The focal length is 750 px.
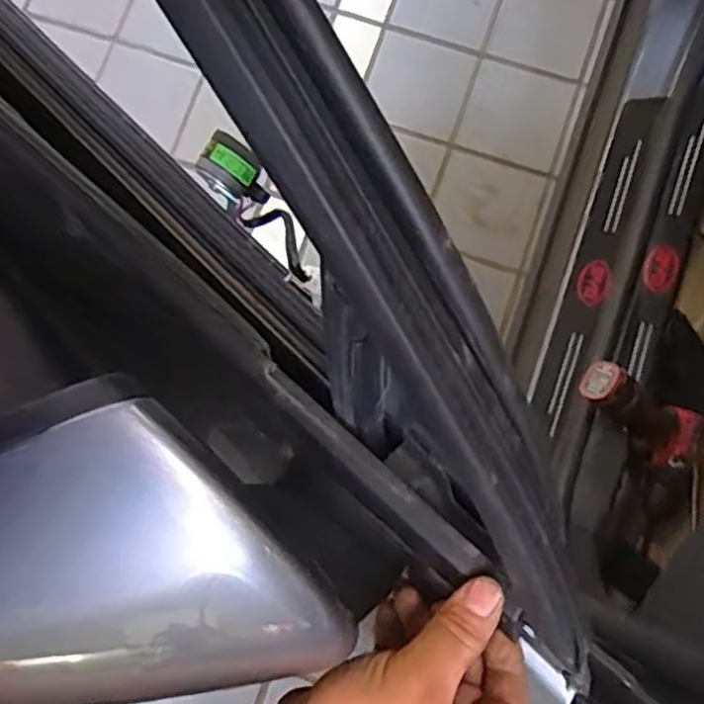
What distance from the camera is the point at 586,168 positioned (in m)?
1.17

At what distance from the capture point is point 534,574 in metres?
0.31

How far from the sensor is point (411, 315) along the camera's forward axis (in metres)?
0.26

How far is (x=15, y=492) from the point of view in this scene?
0.25 metres

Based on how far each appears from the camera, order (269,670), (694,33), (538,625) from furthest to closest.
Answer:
(694,33) → (538,625) → (269,670)

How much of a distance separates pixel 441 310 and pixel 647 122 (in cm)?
100.5

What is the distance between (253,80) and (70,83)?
262 mm

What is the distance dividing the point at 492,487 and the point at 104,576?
0.470 ft

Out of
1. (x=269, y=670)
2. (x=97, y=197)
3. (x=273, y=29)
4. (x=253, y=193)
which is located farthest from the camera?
(x=253, y=193)

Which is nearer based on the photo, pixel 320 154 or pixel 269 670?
pixel 320 154

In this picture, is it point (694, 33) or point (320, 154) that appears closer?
point (320, 154)

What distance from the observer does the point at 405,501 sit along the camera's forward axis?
36.1 centimetres

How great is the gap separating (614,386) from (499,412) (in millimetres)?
676

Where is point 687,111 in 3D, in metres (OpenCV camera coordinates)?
(0.489, -0.351, 1.092)

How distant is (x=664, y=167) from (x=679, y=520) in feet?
1.64

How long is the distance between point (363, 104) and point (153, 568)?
17.3cm

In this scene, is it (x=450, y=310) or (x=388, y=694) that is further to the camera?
(x=388, y=694)

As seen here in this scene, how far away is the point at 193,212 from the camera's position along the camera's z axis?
41.6 centimetres

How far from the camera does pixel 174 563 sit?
0.867ft

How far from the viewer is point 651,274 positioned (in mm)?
1019

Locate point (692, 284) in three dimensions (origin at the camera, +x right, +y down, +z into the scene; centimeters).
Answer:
(48.9, -9.7, 107.5)

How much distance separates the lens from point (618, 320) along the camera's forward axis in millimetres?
1041

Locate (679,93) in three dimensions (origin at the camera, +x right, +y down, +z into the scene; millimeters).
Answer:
(478, -377, 1092)
